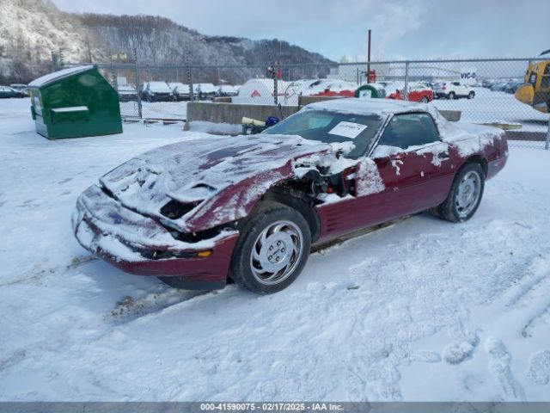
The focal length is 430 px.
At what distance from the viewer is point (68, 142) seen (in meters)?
9.26

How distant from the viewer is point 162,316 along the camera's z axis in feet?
9.48

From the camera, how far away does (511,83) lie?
3478cm

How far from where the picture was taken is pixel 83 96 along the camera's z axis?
9.60 meters

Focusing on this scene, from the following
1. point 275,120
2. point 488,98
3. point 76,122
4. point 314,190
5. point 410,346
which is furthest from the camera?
point 488,98

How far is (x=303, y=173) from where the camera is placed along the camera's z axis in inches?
125

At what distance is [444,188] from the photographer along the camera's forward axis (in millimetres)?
4359

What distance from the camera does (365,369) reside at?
237 cm

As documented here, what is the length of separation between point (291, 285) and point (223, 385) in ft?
3.84

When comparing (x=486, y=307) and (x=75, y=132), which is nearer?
(x=486, y=307)

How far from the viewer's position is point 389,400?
7.06ft

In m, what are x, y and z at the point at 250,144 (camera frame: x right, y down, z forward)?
(-0.21, -0.54, 3.74)

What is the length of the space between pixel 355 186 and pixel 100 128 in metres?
8.35

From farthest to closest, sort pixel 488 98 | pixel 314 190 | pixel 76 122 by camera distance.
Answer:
pixel 488 98, pixel 76 122, pixel 314 190

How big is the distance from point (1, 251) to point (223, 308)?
2249 mm

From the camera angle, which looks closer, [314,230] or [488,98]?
[314,230]

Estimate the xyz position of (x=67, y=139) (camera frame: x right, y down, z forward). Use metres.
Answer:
(-4.64, -1.49, 9.56)

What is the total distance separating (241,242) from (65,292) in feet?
4.60

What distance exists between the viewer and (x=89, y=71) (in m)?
9.52

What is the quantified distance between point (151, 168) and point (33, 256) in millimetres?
1365

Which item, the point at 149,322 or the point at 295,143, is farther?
the point at 295,143

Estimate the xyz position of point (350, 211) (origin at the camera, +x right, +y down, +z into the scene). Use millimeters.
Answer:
(615, 39, 3498)

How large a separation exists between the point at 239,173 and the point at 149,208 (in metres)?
0.66
